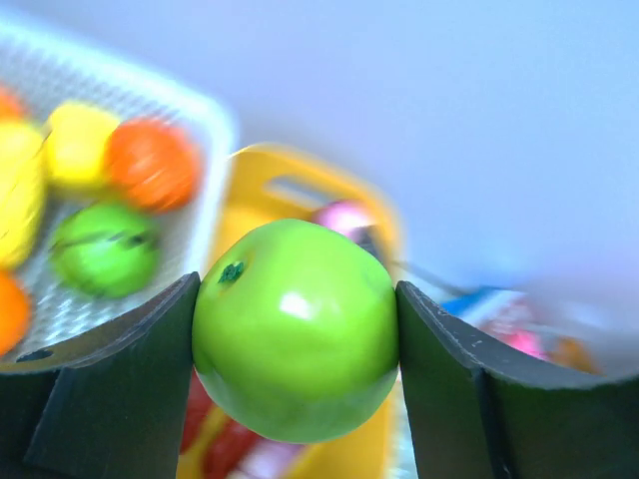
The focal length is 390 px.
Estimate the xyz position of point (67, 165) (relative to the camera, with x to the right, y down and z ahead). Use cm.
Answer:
(-21.7, -6.7, 33.5)

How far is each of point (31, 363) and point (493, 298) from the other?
578mm

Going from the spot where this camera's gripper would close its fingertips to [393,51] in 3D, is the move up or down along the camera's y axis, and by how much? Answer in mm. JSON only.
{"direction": "up", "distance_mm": 167}

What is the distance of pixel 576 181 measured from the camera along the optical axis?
0.373 meters

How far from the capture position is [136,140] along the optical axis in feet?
1.109

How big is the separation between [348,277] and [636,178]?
0.374 metres

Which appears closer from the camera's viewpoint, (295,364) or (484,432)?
(484,432)

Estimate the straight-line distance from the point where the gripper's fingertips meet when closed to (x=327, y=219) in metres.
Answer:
0.281

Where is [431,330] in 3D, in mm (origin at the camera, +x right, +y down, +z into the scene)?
(28, 22, 95)

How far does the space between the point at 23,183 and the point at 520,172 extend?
17.38 inches

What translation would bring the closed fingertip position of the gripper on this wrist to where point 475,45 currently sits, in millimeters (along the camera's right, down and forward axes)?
(122, -162, 135)

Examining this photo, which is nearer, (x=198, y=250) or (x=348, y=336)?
(x=348, y=336)

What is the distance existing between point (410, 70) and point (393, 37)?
0.031 m

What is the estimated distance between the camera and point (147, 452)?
0.296 ft

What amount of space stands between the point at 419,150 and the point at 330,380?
1.051 ft

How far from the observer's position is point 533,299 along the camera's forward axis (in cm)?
60.0

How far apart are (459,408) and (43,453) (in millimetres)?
72

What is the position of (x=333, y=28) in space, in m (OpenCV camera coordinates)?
(0.012, -0.164, 0.298)

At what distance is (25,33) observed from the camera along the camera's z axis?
0.333 m

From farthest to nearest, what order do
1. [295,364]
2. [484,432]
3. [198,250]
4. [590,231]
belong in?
[590,231] → [198,250] → [295,364] → [484,432]

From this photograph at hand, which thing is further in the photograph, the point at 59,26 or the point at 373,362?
the point at 59,26

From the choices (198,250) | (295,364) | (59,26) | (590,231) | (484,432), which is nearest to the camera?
(484,432)

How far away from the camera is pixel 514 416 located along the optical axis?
55 millimetres

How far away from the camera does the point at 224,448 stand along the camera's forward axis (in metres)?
0.331

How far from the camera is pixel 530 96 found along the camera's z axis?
1.013ft

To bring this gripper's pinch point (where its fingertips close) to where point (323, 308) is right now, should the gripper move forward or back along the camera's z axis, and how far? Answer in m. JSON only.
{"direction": "back", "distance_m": 0.038}

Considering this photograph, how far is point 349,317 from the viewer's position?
0.372 feet
